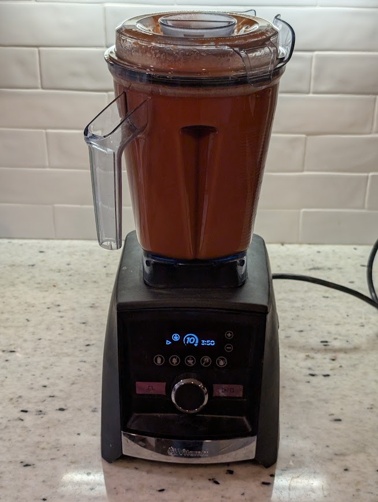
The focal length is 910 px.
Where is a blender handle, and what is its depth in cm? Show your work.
Location: (109, 163)
Edges: (102, 246), (119, 94)
Span in pixels = √((119 - 102)² + (246 - 94)²) = 153 px
Real span ≈ 15.1 cm
Distance from the camera = focal length · real span / span in pixels = 910 · 15.1 / 153 = 89.8 cm
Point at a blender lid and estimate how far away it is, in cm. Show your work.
Location: (203, 45)
Edges: (111, 47), (293, 45)
Span in pixels = √((293 - 111)² + (47 - 45)²) = 182 px
Real span ≈ 17.5 cm
Distance from the camera = focal length · real span / span in pixels = 910 · 17.5 / 182 = 87.5 cm
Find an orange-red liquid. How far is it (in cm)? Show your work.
Location: (198, 167)
Edges: (179, 257), (214, 89)
Span in pixels = √((214 - 179)² + (257 - 89)²) = 172 px
Real span ≈ 17.2 cm
Distance from the camera = focal length · real span / span in pixels = 910 · 17.2 / 172 = 91.0 cm
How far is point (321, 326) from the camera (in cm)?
119.2
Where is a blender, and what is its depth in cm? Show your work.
Location: (188, 236)
Edges: (188, 461), (192, 14)
Span in pixels = √((192 - 188)² + (461 - 14)²) = 447 px
Real span ≈ 45.7 cm
Distance from the camera = focal length · real span / span in pixels = 910 · 45.7 / 447 = 93.0 cm
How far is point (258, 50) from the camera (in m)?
0.87
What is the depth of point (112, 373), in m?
0.94
